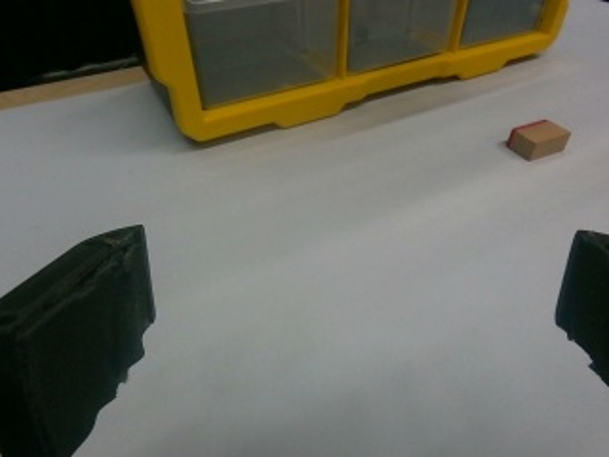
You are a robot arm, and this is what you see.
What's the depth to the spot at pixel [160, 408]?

About 17 centimeters.

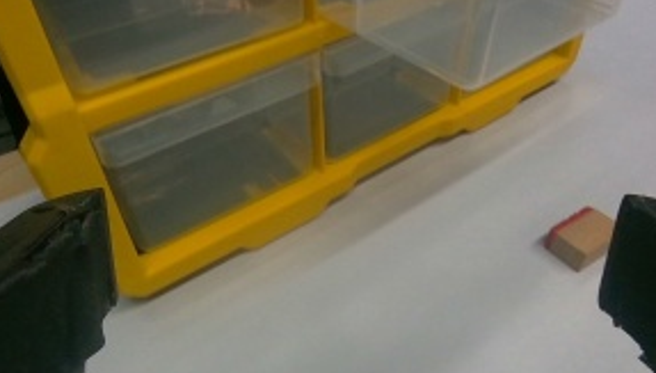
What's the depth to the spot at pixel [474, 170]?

About 35 centimeters.

